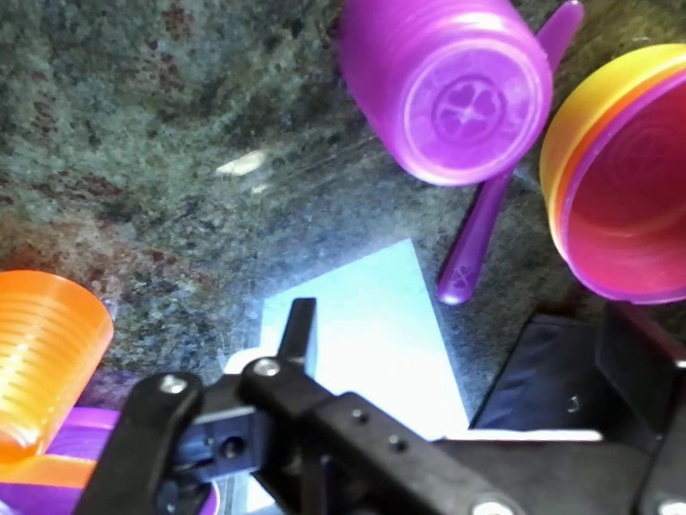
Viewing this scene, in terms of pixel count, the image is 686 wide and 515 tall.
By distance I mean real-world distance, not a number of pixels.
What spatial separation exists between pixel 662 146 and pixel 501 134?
0.134m

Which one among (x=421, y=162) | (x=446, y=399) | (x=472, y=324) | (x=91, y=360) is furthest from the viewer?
(x=446, y=399)

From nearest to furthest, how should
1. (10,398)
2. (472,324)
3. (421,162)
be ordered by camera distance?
(421,162) → (10,398) → (472,324)

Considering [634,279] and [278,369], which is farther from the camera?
[634,279]

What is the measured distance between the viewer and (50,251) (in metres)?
0.288

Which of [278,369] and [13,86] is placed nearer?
[278,369]

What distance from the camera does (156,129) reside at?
0.251 m

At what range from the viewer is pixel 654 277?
26.3 cm

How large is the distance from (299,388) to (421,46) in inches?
4.18

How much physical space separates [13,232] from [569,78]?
29.1 cm

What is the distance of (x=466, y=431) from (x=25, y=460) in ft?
0.996

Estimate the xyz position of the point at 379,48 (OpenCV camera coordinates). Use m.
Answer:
(0.012, -0.068, 0.171)

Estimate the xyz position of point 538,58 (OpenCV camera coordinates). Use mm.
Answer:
(60, -61, 159)

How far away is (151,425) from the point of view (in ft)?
0.315

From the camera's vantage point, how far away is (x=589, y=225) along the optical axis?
0.275 metres

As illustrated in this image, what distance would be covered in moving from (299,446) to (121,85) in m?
0.201

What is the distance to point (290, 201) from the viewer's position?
28.0 cm

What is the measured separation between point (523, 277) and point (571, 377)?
10.7 cm

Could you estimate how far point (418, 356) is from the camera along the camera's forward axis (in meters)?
0.361

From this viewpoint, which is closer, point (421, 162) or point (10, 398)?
point (421, 162)

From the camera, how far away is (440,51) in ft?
0.502

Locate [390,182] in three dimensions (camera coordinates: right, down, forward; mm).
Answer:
(25, -40, 277)

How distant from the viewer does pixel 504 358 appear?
36.8 centimetres
